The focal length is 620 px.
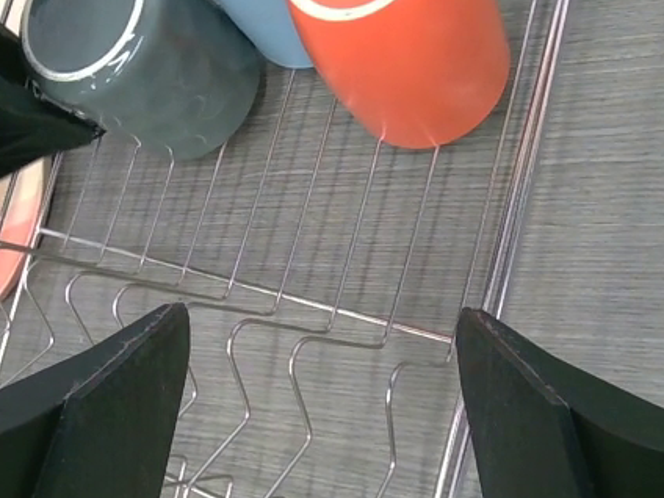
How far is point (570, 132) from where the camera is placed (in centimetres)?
29.9

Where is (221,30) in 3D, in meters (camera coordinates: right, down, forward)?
(-0.055, -0.108, 0.302)

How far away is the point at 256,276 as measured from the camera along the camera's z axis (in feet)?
1.142

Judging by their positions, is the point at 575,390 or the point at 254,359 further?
the point at 254,359

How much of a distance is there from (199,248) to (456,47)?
0.196 m

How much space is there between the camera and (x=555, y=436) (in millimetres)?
85

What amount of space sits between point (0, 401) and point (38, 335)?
1.137ft

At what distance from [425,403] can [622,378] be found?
0.091 m

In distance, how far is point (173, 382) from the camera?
13.5cm

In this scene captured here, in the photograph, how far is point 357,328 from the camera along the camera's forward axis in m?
0.322

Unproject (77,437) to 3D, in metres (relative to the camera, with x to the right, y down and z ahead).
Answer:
(-0.036, 0.026, 0.085)

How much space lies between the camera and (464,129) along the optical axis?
289 millimetres

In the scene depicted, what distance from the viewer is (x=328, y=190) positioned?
0.340m

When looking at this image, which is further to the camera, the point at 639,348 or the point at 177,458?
the point at 177,458

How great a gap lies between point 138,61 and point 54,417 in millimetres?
212

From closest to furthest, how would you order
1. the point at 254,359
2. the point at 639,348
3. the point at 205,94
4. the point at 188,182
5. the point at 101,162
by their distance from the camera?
the point at 639,348 < the point at 205,94 < the point at 254,359 < the point at 188,182 < the point at 101,162

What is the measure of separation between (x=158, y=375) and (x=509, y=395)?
0.068 m

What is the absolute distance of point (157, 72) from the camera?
0.269 meters

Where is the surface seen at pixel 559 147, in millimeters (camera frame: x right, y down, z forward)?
(112, -49, 300)

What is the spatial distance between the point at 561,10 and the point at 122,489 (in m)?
0.282

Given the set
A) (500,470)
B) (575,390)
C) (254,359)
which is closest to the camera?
(575,390)

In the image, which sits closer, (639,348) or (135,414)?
(135,414)

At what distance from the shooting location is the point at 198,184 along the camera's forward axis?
372 millimetres
